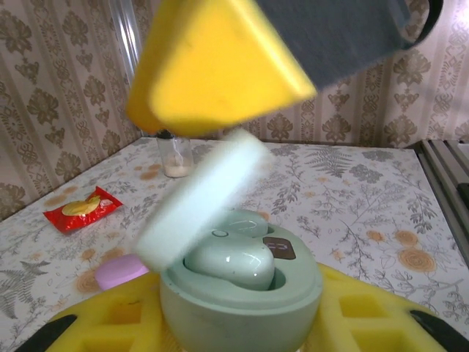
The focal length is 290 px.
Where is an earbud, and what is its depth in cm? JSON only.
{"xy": [235, 258], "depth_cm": 6.2}
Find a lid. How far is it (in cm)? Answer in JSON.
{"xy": [201, 197], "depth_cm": 5.7}
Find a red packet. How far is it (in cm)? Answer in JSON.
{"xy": [74, 215], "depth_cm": 45.5}
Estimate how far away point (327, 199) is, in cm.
47.4
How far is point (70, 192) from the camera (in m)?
0.58
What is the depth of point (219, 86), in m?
0.07
